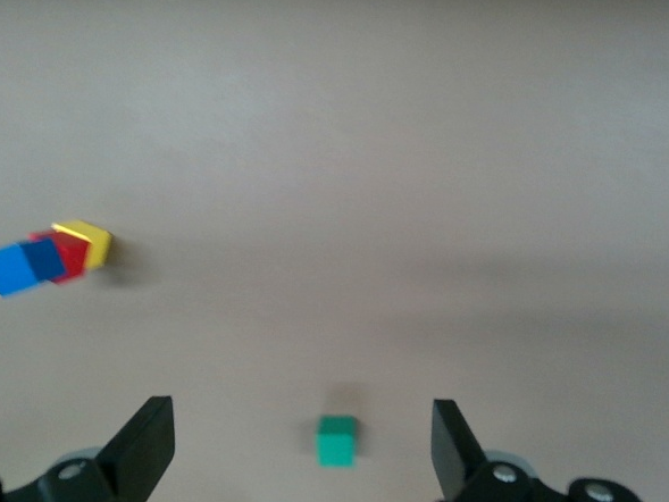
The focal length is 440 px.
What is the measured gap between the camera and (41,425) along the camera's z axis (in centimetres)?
68.7

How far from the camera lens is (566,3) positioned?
0.51 metres

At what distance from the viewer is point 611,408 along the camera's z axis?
0.60 metres

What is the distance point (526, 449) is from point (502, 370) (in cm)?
12.7

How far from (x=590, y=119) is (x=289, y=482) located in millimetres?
655

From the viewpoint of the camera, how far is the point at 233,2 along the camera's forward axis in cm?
54.5

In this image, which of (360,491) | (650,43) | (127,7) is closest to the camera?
(650,43)

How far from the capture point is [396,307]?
60.0cm

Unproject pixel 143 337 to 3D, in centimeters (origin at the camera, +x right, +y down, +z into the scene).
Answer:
(-27.9, 12.7, 64.2)

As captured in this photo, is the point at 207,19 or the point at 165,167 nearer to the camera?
the point at 207,19

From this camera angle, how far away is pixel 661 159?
535 millimetres

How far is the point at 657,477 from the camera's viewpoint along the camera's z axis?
2.015 feet

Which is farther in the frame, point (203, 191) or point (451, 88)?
point (203, 191)

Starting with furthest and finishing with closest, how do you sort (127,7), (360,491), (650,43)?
(360,491) → (127,7) → (650,43)

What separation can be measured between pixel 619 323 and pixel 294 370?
1.464 ft

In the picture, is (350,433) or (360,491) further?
(360,491)

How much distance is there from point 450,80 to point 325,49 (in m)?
0.16

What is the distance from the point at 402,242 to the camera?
583 millimetres

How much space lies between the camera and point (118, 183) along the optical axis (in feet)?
1.97

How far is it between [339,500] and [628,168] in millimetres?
615

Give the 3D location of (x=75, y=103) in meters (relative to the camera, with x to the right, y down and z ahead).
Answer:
(-0.347, -0.197, 0.586)

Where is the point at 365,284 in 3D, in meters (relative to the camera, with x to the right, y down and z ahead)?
(0.042, 0.045, 0.598)

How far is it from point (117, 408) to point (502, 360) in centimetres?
57.4
